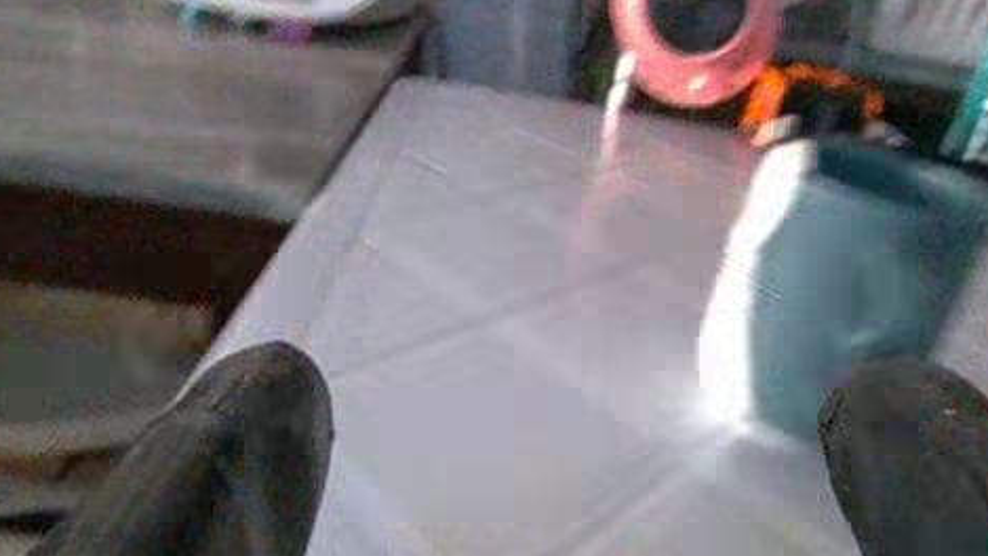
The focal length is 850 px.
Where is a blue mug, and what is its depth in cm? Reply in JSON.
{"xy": [858, 236], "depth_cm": 22.8}
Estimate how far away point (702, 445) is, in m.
0.273
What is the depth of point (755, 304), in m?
0.250
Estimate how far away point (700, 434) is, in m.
0.278
